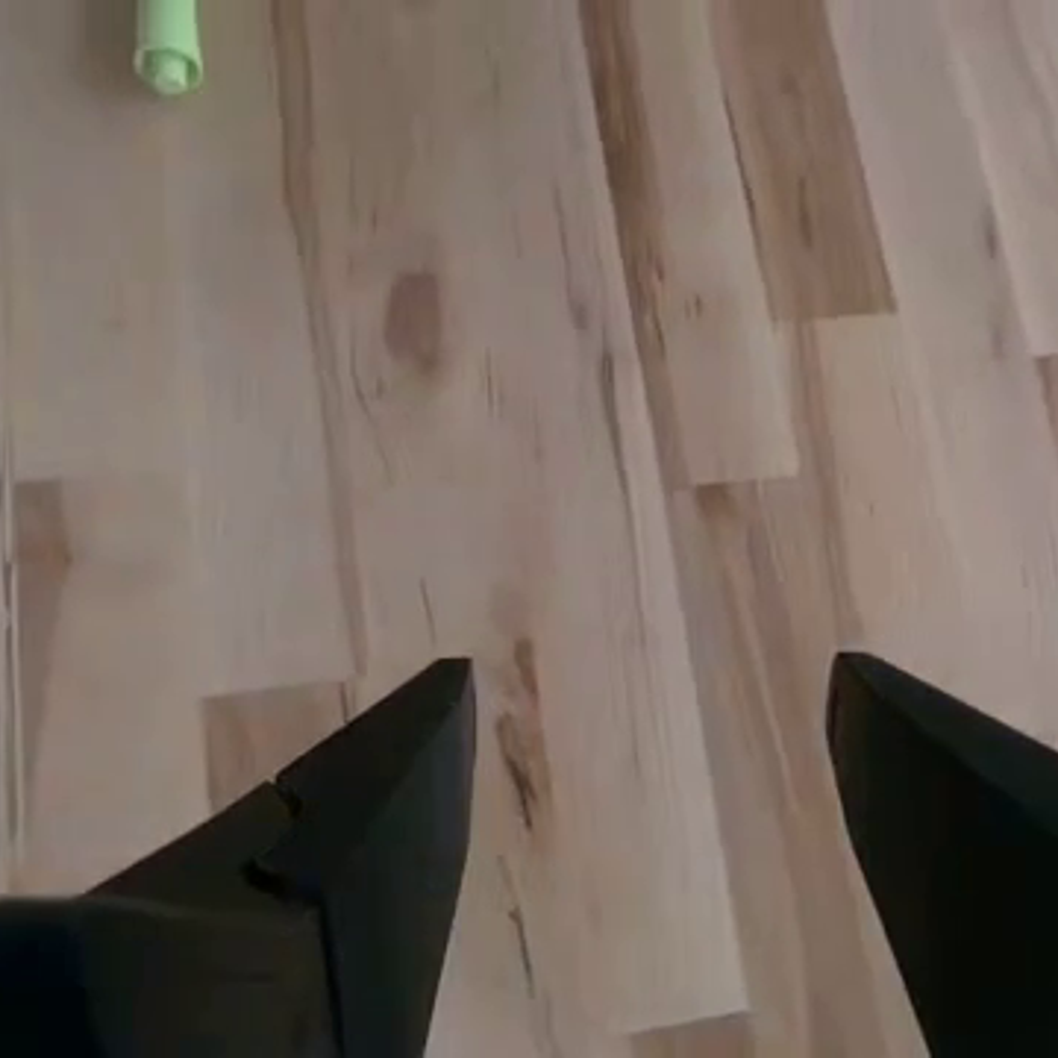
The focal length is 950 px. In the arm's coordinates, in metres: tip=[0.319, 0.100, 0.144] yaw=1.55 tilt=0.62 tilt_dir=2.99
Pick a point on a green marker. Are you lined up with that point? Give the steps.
Green marker: at (166, 45)
Where the gripper would land, going straight down: (562, 741)
Offset right in the picture ≈ -0.118 m
Offset up in the picture ≈ 0.194 m
Picture right, in the arm's axes = (cos(yaw), sin(yaw)) = (cos(1.55), sin(1.55)) = (0.021, 1.000)
Picture up, in the arm's axes = (-sin(yaw), cos(yaw)) = (-1.000, 0.021)
Move = offset right × picture right + offset up × picture up = -0.118 × (0.021, 1.000) + 0.194 × (-1.000, 0.021) = (-0.196, -0.114) m
Goal = tip + move = (0.319, 0.100) + (-0.196, -0.114) = (0.123, -0.014) m
Length of the move = √((-0.196)² + (-0.114)²) = 0.227 m
Lined up (within 0.02 m)? 0.227 ≥ 0.02, so no
